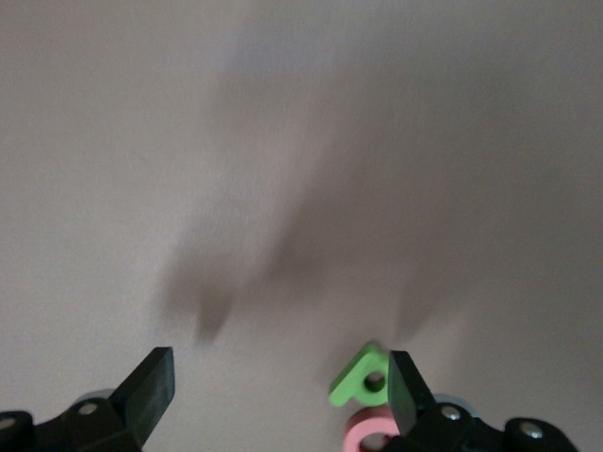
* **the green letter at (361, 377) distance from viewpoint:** 16.9 cm.
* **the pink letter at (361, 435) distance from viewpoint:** 17.4 cm.
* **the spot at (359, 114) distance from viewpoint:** 15.7 cm.
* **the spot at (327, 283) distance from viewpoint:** 16.9 cm.
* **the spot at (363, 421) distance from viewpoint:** 17.4 cm.
